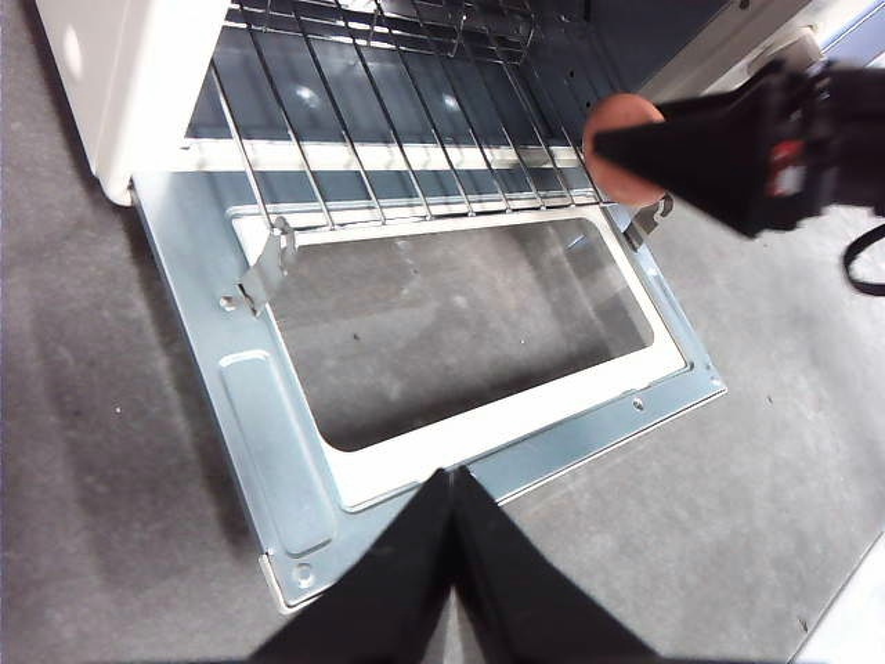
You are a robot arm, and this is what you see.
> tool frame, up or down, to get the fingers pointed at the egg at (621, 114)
up
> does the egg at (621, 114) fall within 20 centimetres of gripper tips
nope
